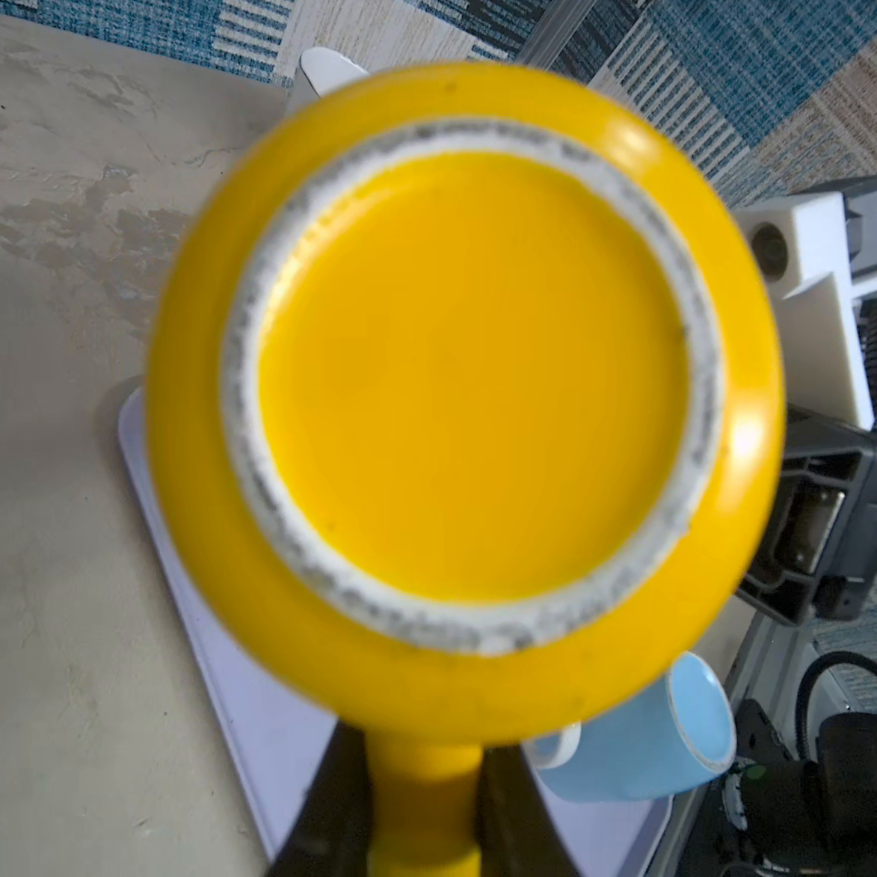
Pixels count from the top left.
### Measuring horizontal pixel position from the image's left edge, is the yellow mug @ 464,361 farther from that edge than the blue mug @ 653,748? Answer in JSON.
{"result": "no"}

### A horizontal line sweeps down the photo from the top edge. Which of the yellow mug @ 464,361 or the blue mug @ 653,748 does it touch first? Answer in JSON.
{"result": "the yellow mug"}

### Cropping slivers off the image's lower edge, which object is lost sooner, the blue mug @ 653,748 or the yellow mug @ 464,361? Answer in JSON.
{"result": "the blue mug"}

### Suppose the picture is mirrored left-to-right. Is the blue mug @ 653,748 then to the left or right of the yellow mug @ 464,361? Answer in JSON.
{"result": "left"}

